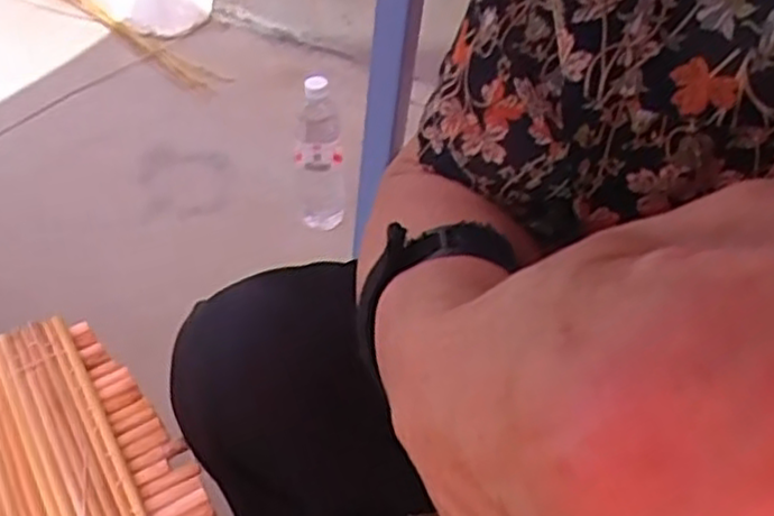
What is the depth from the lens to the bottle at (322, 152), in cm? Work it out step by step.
Opposite edges: (313, 75), (323, 230)
Actual span across the view ≈ 21.5 cm
Span in the image = √((323 - 313)² + (230 - 75)²) = 155 px
Focal length ≈ 800 px
Depth = focal length · actual span / span in the image = 800 · 21.5 / 155 = 111.0 cm
